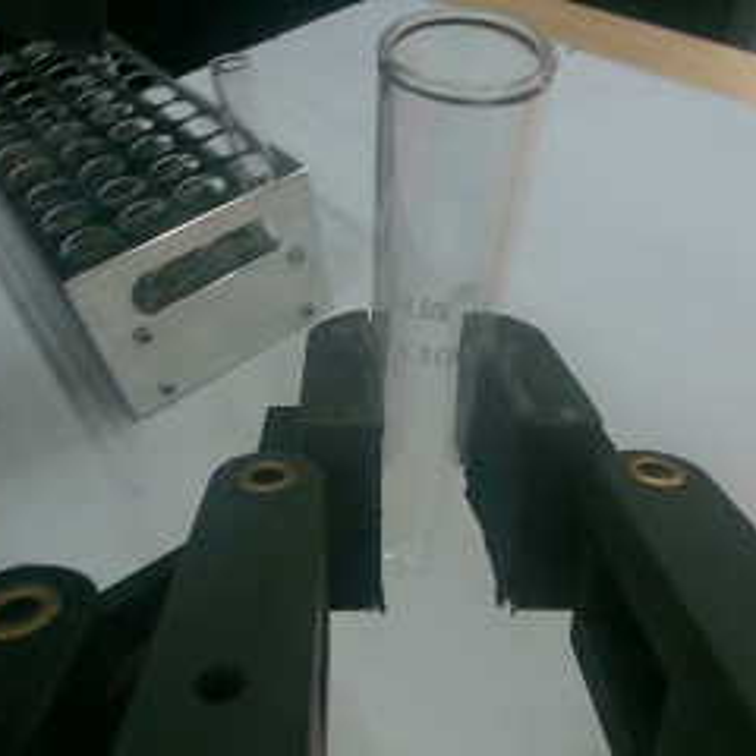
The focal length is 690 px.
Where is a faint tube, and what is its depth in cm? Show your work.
Location: (231, 67)
Edges: (228, 54), (255, 183)
Apparent span = sqrt((255 - 228)**2 + (183 - 54)**2) = 132 px
Actual span ~ 4.7 cm
Distance from the camera = focal length * actual span / apparent span = 690 * 4.7 / 132 = 24.6 cm
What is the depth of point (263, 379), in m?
0.295
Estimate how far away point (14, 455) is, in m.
0.283
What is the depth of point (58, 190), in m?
0.281
